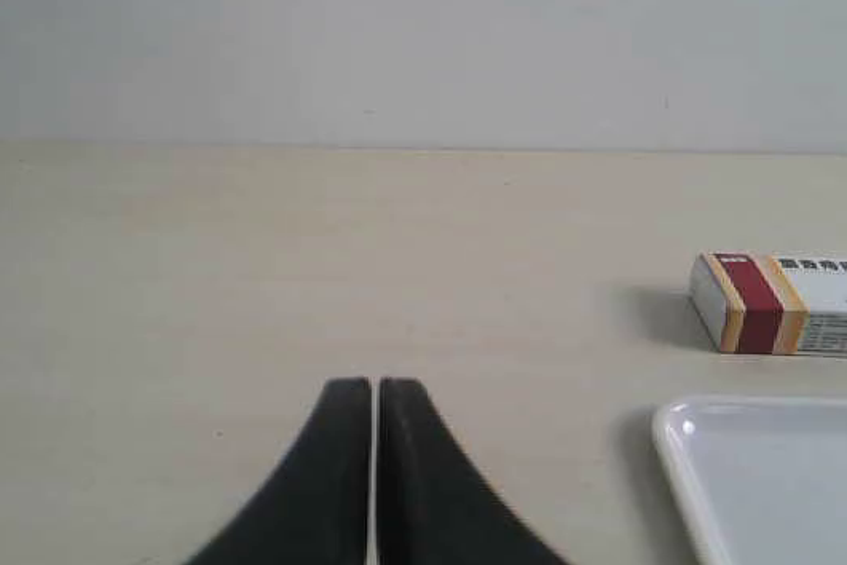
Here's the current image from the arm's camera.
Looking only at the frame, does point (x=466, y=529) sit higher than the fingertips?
No.
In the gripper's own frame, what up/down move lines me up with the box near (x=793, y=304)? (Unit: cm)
Down by 12.0 cm.
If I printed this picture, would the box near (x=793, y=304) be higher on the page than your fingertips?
Yes.
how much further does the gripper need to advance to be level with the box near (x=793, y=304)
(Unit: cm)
Roughly 29.0 cm.
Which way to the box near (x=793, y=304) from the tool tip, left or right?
Right.
